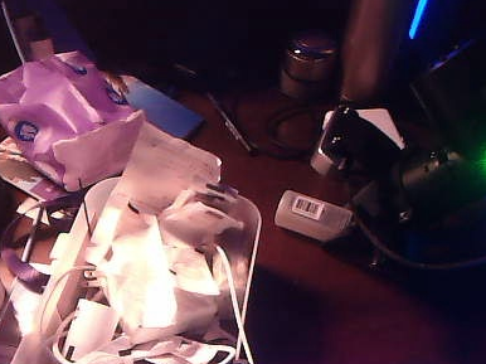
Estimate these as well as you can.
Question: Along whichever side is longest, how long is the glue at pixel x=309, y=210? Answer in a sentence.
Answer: It measures roughly 7.5 cm.

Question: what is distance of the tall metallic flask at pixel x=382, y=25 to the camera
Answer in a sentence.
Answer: It's roughly 64.5 cm from the lens.

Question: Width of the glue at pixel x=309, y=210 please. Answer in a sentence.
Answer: I'd say 3.8 cm.

